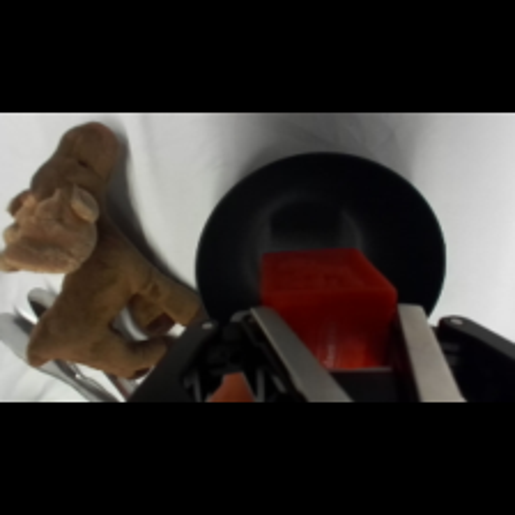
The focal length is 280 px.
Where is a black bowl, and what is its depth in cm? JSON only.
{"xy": [309, 201], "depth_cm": 22.9}
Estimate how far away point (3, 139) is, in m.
0.232
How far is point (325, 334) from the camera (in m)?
0.120
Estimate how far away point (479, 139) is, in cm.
21.0
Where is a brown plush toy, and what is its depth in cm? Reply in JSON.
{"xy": [63, 226], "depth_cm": 17.3}
